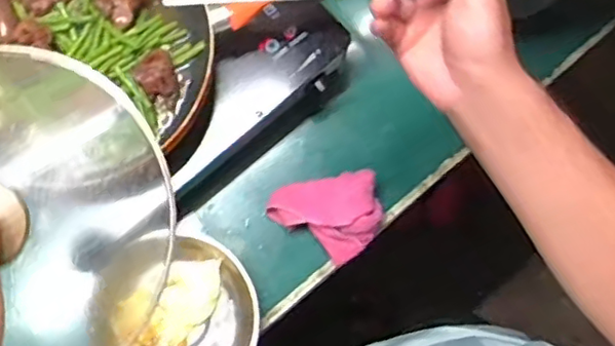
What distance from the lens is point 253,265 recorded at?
0.694 meters

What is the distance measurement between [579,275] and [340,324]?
1.129 meters

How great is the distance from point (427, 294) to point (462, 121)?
1171 mm

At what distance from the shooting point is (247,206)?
2.306 ft

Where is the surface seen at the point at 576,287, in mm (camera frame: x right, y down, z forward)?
(191, 83, 473)

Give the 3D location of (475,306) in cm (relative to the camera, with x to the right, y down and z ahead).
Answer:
(40.5, 32.6, 157.7)

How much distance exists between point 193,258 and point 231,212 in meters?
0.069

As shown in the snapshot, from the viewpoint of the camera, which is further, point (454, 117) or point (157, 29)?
point (157, 29)

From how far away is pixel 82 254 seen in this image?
69.2 cm

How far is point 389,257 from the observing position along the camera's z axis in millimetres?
1574

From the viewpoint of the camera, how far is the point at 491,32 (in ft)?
1.422

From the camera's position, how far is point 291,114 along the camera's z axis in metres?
0.700

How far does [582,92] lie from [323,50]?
1.360 metres

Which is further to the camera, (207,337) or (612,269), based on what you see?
(207,337)

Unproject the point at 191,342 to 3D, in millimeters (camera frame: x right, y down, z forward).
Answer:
(-127, 185, 669)

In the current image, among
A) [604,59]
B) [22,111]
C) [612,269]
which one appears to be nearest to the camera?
[612,269]

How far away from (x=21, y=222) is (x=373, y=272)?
3.952ft

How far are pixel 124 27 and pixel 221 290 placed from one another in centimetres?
30.2

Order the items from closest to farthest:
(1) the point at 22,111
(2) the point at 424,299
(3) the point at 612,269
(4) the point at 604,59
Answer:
(3) the point at 612,269 → (1) the point at 22,111 → (2) the point at 424,299 → (4) the point at 604,59

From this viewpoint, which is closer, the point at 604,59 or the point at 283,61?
the point at 283,61

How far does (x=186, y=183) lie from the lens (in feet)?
2.209

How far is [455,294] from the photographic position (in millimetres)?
1578

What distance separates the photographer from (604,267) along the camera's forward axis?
45.5 centimetres
